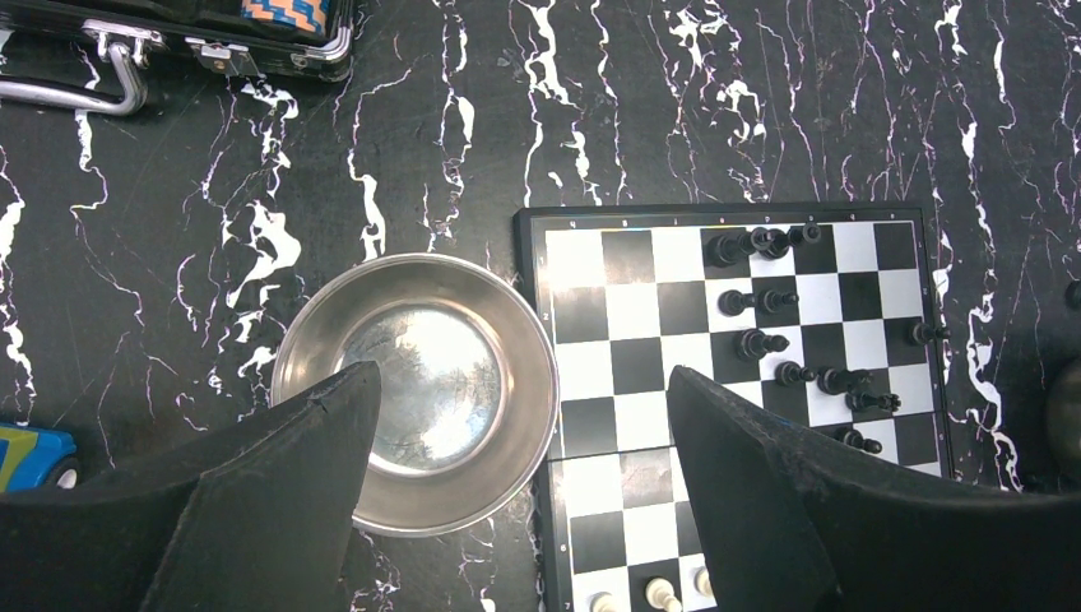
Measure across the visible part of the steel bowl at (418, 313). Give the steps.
Real span ≈ 13.8 cm
Edge pixels: (345, 273), (503, 503)
Span in the image = √((503 − 345)² + (503 − 273)²) = 279 px
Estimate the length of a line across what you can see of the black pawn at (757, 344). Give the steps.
Real span ≈ 3.0 cm
Edge pixels: (737, 344), (788, 344)
Span in the image = 788 − 737 = 51 px
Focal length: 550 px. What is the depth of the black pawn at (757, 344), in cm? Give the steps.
Depth = focal length × real span ÷ span in the image = 550 × 3.0 ÷ 51 = 32.4 cm
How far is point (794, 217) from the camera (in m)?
0.348
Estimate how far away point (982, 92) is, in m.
0.409
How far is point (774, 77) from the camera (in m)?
0.372
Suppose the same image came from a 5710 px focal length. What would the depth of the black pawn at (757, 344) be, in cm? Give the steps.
Depth = focal length × real span ÷ span in the image = 5710 × 3.0 ÷ 51 = 335.9 cm
